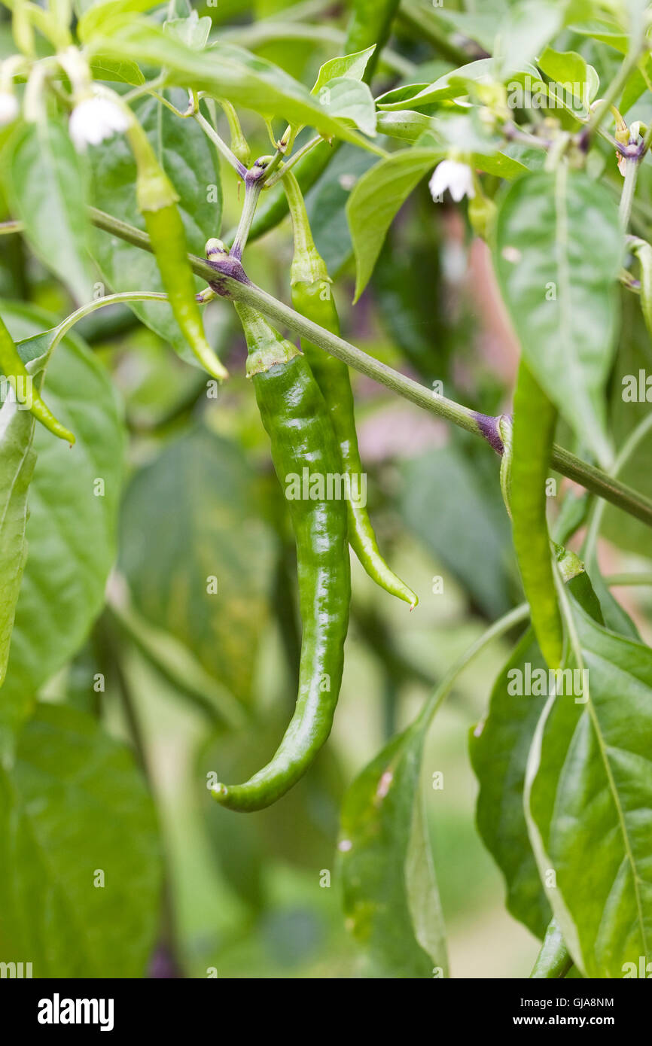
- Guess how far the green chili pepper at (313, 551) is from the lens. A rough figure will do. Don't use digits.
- twenty-nine centimetres
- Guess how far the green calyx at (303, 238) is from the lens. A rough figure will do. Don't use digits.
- twenty-nine centimetres
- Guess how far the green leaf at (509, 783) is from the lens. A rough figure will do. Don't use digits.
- thirty-six centimetres
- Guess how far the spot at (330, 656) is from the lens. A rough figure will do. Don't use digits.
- twenty-nine centimetres
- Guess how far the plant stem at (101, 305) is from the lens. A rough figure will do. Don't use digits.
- twenty-nine centimetres
